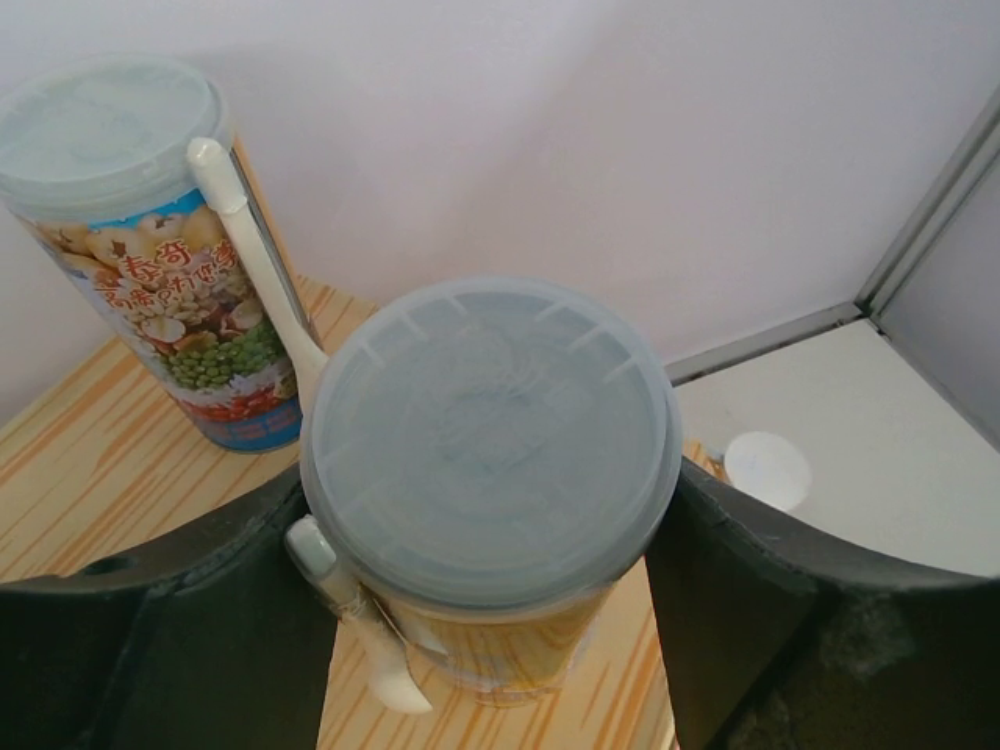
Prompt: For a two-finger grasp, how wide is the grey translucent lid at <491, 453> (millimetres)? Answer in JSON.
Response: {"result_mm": 62}

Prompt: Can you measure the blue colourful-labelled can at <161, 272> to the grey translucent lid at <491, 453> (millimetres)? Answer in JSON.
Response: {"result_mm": 131}

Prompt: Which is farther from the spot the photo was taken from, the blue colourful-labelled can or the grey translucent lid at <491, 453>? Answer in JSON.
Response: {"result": "blue colourful-labelled can"}

